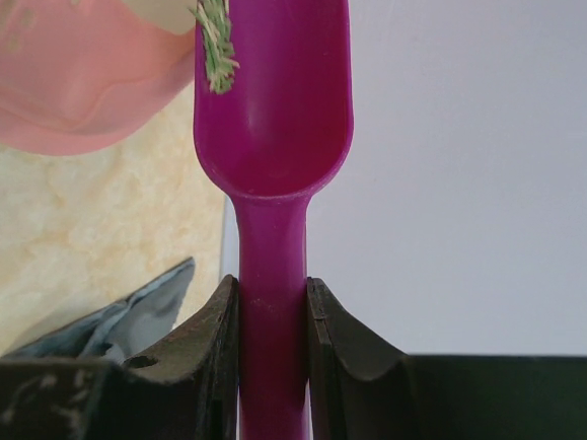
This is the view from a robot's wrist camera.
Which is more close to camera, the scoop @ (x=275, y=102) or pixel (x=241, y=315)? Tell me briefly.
For the scoop @ (x=275, y=102) versus pixel (x=241, y=315), closer to the camera is pixel (x=241, y=315).
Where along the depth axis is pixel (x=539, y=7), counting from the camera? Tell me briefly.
Pixel (x=539, y=7) appears at a camera distance of 26.5 cm.
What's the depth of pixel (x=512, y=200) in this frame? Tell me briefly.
In this image, the depth of pixel (x=512, y=200) is roughly 34.3 cm.
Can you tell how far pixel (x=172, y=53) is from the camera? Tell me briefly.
The estimated depth of pixel (x=172, y=53) from the camera is 17.4 cm.
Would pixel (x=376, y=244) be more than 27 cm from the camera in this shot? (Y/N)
Y
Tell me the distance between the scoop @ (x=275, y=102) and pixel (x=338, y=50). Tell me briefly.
The scoop @ (x=275, y=102) and pixel (x=338, y=50) sit about 3.0 cm from each other.
